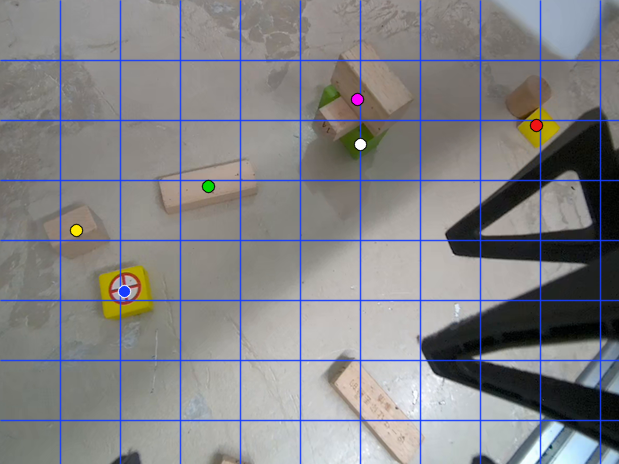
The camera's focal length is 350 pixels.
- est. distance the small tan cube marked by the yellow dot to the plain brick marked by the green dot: 10cm
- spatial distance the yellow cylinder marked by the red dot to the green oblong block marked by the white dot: 21cm
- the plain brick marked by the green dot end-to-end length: 8cm
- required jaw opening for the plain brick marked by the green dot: 3cm
